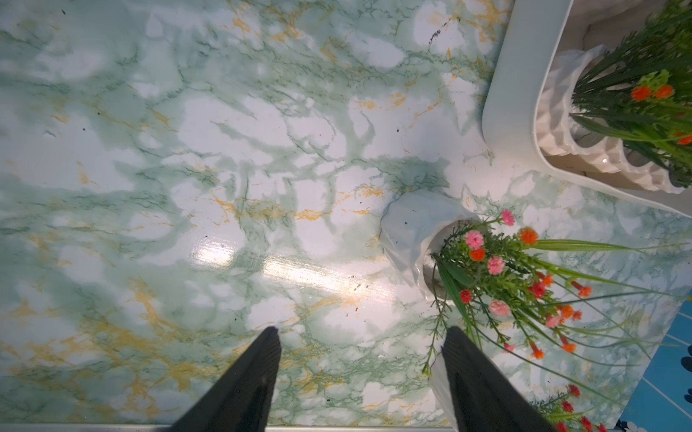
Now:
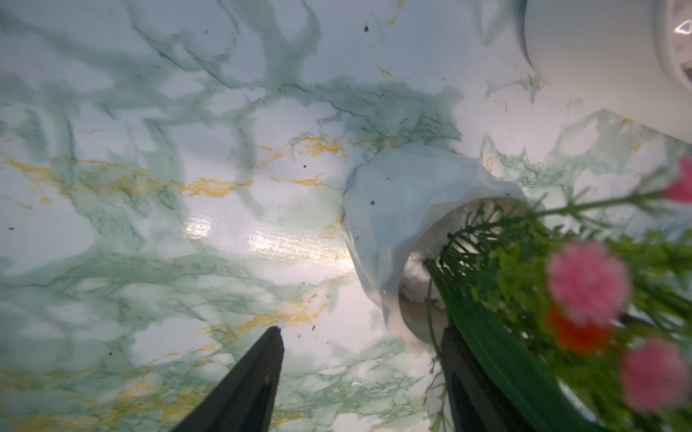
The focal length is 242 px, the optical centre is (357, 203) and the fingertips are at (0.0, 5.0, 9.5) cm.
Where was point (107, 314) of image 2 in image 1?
[240, 292]
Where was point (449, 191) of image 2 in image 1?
[446, 217]
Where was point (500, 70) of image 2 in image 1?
[471, 148]
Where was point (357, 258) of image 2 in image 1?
[395, 255]
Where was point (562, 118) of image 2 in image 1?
[510, 174]
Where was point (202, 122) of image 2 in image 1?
[311, 179]
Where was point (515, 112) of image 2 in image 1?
[480, 171]
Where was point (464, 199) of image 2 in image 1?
[452, 221]
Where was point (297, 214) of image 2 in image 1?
[353, 231]
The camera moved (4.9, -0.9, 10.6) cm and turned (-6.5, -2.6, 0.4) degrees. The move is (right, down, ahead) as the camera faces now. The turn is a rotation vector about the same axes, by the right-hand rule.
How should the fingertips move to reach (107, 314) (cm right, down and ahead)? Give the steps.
In image 1: (240, 292)
Lens distortion: small
With the camera's turn undone = (240, 292) rotated by (6.5, 2.6, -0.4) degrees = (257, 261)
Parallax in x = 257 - 107 = 150 px
Pixels from centre = 257 - 357 = -100 px
Depth = (focal length * move right - pixels from centre * move ahead) / parallax = (242 * 4.9 - (-100) * 10.6) / 150 = (1185.8 - (-1060)) / 150 = 2245.8 / 150 = 15.0 cm
Right of the camera ≈ -15.5 cm
Down from the camera ≈ 6.5 cm
From the fingertips = (right, down, depth) - fingertips = (-15.5, 6.5, 15.0) - (0.0, 5.0, 9.5) = (-15.5, 1.5, 5.5) cm
Is that point where the fingertips would close? no
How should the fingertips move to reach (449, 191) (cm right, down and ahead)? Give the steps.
In image 1: (446, 217)
Lens distortion: small, but non-square pixels can throw off triangulation
Depth ≈ 9.5 cm
Right of the camera = (x - centre x) * depth / focal length = (449 - 357) * 9.5 / 242 = 3.6 cm
Down from the camera = (y - centre y) * depth / focal length = (191 - 203) * 9.5 / 242 = -0.5 cm
From the fingertips = (right, down, depth) - fingertips = (3.6, -0.5, 9.5) - (0.0, 5.0, 9.5) = (3.6, -5.5, 0.0) cm
Is that point where the fingertips would close? no
